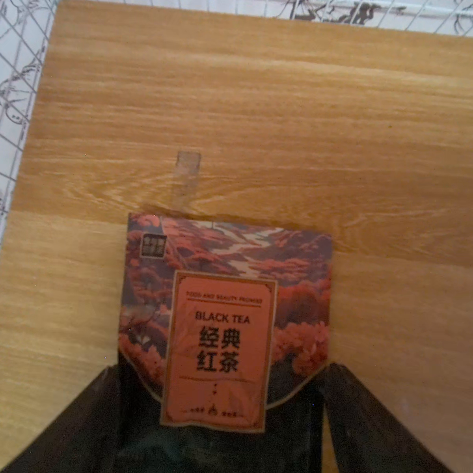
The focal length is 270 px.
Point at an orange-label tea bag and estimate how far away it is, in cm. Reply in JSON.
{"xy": [223, 308], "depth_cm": 9.8}
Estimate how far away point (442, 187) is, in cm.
10.7
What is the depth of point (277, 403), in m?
0.09
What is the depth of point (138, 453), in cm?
9.1
